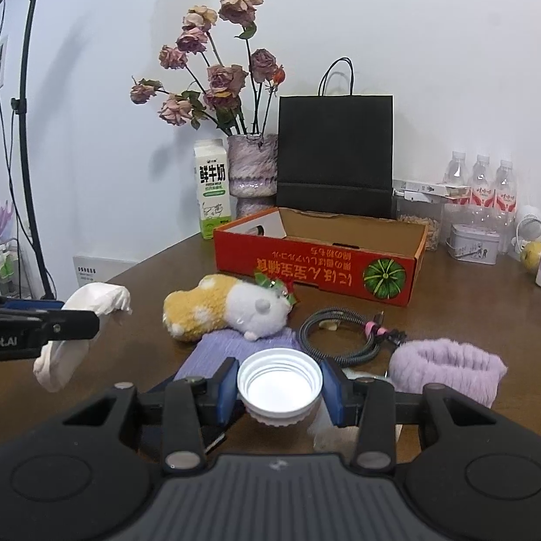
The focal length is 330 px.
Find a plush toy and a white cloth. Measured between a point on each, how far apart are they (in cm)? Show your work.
Plush toy: pixel (222, 301), depth ≈ 35.2 cm
White cloth: pixel (93, 301), depth ≈ 20.7 cm
Difference across the image ≈ 7.1 cm
Depth difference = 35.2 − 20.7 = 14.5 cm
Straight-line distance = √(difference across the image² + depth difference²) = √(7.1² + 14.5²) = 16.1 cm
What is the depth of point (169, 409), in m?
0.076
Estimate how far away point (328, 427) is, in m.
0.192
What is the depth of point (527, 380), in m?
0.262
